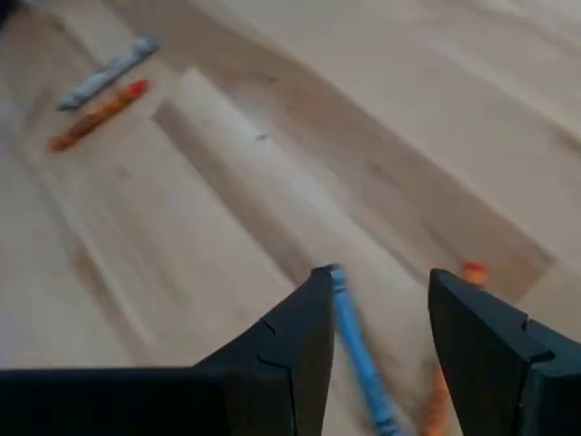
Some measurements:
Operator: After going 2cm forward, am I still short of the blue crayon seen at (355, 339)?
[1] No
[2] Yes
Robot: [2]
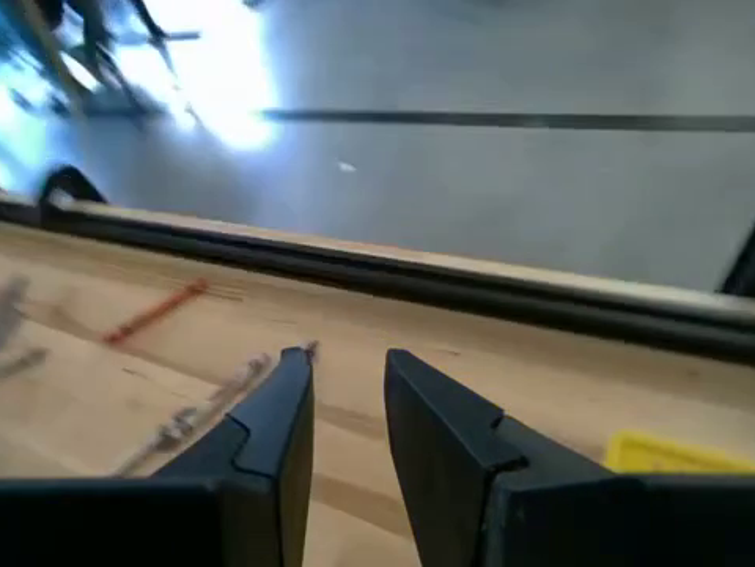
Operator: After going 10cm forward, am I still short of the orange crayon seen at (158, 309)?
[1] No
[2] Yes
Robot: [2]
